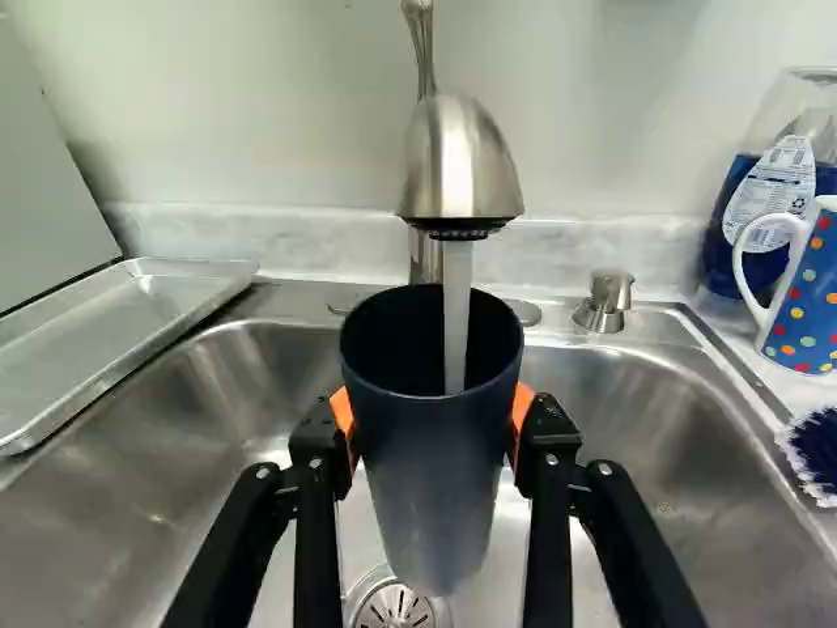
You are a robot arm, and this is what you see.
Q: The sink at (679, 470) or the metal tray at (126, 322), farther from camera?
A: metal tray
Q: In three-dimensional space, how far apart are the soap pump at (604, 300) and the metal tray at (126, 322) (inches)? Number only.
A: 21.5
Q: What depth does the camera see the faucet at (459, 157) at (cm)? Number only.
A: 11.6
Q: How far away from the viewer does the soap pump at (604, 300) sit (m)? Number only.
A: 0.333
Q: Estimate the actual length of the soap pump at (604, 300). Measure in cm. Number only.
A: 7.0
